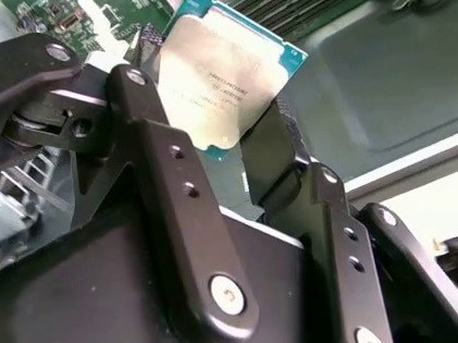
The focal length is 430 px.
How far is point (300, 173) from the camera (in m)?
0.126
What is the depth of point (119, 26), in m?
0.304
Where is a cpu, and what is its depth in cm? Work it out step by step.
Position in the image: (224, 85)
Endpoints: (161, 46), (265, 108)
Size in the image = √((265 - 161)² + (108 - 46)²) = 121 px
Actual size ≈ 4.3 cm
Distance from the camera = focal length × actual size / size in the image = 430 × 4.3 / 121 = 15.3 cm
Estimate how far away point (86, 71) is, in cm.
11.4
